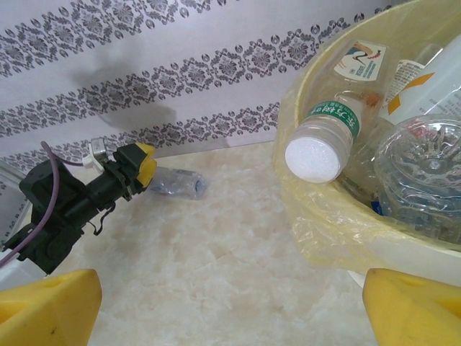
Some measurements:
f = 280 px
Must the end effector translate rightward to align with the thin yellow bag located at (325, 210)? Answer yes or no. Yes.
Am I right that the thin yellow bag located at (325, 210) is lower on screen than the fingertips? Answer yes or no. No.
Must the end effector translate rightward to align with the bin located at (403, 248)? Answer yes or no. Yes.
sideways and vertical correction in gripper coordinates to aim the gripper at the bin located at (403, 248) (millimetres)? 104 right, 40 down
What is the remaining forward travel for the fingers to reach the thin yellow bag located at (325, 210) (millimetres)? 87
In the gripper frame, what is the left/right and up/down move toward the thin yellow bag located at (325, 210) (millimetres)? 61 right, 28 down
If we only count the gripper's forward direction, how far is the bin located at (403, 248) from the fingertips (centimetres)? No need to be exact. 6
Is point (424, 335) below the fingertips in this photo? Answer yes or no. Yes.
